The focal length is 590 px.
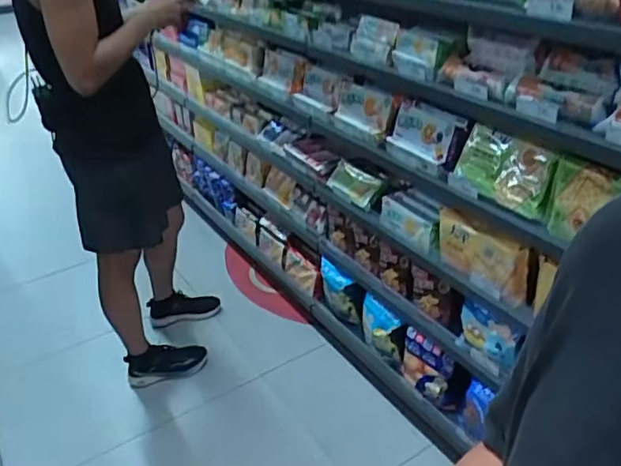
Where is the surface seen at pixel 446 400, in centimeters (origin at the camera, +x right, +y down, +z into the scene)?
(41.4, 50.7, 178.6)

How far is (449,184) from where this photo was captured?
1.52m

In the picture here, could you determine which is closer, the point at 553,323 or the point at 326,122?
the point at 553,323

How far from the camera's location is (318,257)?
2257 mm

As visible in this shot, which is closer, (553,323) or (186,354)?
(553,323)

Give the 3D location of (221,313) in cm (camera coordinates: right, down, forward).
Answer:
(-37.1, 33.8, 245.5)

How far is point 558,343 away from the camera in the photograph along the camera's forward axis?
0.32 m

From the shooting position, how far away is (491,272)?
4.729ft

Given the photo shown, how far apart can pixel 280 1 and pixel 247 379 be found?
1.42 meters

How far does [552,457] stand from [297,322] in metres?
2.11

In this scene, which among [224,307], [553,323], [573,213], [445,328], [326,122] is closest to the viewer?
[553,323]

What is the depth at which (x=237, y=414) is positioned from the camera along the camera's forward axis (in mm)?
2023

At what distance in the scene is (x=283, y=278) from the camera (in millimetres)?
2519

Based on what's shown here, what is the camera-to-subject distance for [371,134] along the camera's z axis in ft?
5.59

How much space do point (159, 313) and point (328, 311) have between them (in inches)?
26.75

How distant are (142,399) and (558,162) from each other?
155.1 cm

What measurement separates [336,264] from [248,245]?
2.306ft

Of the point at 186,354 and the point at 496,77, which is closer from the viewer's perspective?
the point at 496,77

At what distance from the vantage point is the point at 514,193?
1345 mm

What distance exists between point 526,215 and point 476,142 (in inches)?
9.26

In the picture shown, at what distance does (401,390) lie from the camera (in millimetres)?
2013

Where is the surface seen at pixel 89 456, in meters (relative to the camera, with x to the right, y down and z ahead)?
(-0.691, 0.698, 1.840)

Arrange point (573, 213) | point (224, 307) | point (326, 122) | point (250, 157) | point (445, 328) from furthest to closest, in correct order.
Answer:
1. point (250, 157)
2. point (224, 307)
3. point (326, 122)
4. point (445, 328)
5. point (573, 213)
